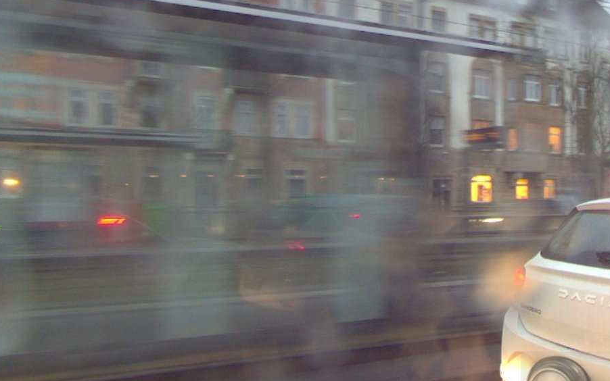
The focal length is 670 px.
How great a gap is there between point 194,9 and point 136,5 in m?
0.39

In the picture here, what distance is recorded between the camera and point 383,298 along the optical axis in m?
5.81

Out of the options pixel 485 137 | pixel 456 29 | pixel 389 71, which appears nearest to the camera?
pixel 456 29

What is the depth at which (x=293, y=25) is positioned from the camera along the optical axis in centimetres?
504

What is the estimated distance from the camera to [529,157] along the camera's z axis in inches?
1822

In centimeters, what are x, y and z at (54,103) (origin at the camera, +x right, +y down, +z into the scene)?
(-1233, -422, 3503)

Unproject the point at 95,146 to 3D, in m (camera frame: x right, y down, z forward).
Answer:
(-1.37, -0.28, 4.62)

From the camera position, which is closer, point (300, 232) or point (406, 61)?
point (300, 232)

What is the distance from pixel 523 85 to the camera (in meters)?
46.4

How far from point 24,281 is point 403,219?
298 cm

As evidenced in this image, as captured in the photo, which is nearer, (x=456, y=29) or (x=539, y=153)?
(x=456, y=29)

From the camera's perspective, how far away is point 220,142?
4972 millimetres

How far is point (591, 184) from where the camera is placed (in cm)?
724

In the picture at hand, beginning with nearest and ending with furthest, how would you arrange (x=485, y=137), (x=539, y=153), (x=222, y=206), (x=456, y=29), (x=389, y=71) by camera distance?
1. (x=222, y=206)
2. (x=456, y=29)
3. (x=389, y=71)
4. (x=485, y=137)
5. (x=539, y=153)

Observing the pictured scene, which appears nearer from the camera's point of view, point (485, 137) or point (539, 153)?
point (485, 137)

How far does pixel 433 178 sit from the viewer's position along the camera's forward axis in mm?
5695

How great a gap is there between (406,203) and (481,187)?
42.0 m

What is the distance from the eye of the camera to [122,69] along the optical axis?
4.61 metres

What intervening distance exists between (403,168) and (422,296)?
3.56 feet

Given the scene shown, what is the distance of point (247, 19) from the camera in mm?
4985

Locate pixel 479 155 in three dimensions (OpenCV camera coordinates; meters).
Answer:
(12.23, -2.37, 45.55)

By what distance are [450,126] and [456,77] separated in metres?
3.30

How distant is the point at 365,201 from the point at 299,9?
1853 millimetres
